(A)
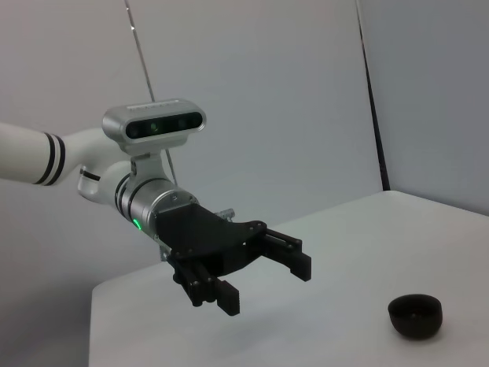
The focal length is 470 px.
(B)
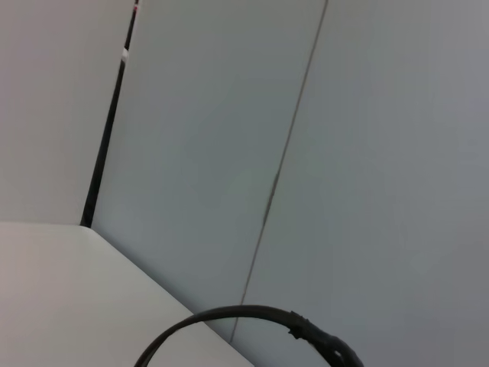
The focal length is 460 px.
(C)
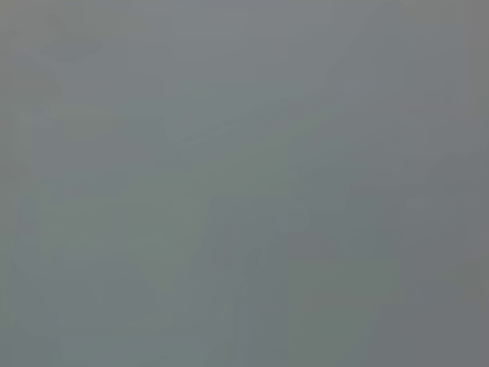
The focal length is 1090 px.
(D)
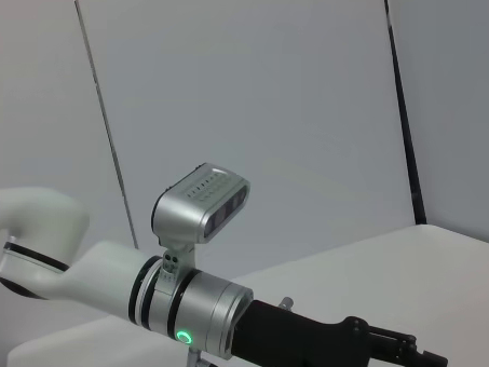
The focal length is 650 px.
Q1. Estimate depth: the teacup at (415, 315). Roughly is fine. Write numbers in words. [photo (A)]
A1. Forty-eight centimetres.

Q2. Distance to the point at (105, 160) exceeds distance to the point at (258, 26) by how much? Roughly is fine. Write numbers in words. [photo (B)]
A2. Twenty-three centimetres.

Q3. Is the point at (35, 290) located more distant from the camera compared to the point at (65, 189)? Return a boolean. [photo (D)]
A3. False

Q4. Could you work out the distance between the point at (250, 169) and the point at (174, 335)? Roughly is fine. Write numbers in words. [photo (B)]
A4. Twenty-one centimetres.

